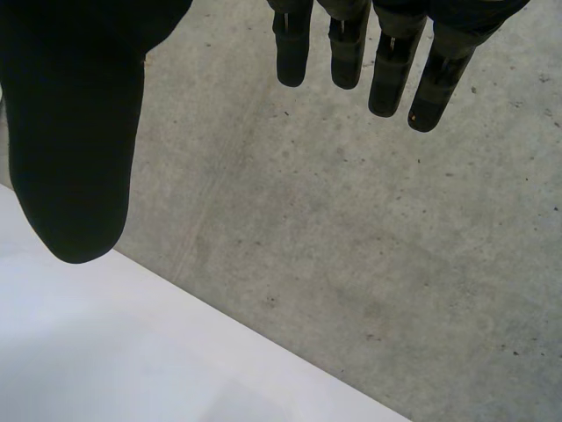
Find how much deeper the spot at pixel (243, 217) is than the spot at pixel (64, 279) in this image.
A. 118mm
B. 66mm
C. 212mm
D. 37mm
A.
